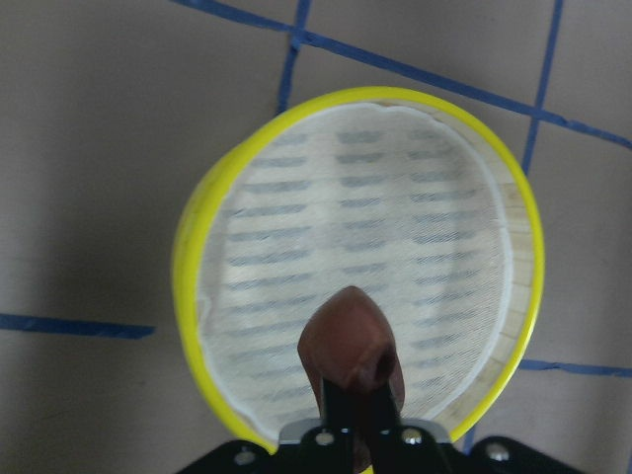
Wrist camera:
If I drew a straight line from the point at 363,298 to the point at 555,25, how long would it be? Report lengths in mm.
I'd say 402 millimetres.
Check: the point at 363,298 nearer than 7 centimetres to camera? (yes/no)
No.
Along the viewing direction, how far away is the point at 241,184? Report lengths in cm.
Somewhere near 25.3 centimetres.
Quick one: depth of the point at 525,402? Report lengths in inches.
It's roughly 17.8 inches from the lens.
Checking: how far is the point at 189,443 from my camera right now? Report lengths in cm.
Roughly 34.5 centimetres from the viewpoint.
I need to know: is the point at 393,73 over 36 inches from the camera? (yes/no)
No.
